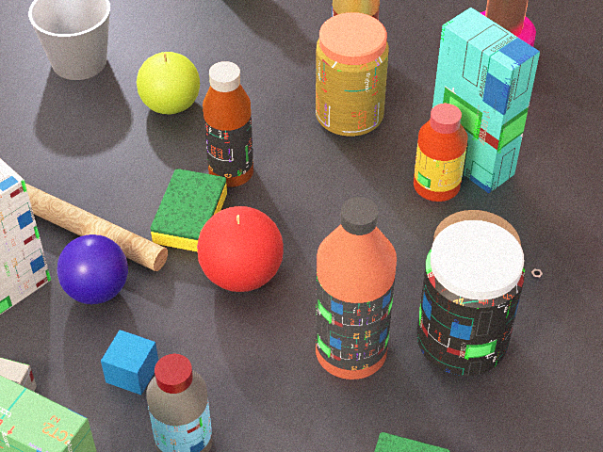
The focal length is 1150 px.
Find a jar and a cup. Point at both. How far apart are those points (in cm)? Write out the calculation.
Jar: pixel (470, 297), depth ≈ 97.0 cm
Cup: pixel (77, 48), depth ≈ 127.3 cm
Gap in the image plane ≈ 46.6 cm
Depth gap = 127.3 - 97.0 = 30.3 cm
Total distance = √(gap in the image plane² + depth gap²) = √(46.6² + 30.3²) = 55.6 cm
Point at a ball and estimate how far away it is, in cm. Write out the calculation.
Position in the image: (92, 269)
Edge pixels: (57, 269), (127, 269)
Size in the image = 127 - 57 = 70 px
Physical size ≈ 6.4 cm
Depth = focal length × physical size / size in the image = 1150 × 6.4 / 70 = 105.1 cm
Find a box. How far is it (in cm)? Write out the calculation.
Position in the image: (486, 92)
Edge pixels: (434, 91), (527, 110)
Size in the image = √((527 - 434)² + (110 - 91)²) = 95 px
Physical size ≈ 9.7 cm
Depth = focal length × physical size / size in the image = 1150 × 9.7 / 95 = 117.4 cm
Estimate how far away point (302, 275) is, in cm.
113.6
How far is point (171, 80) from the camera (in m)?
1.236
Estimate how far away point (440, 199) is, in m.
1.197
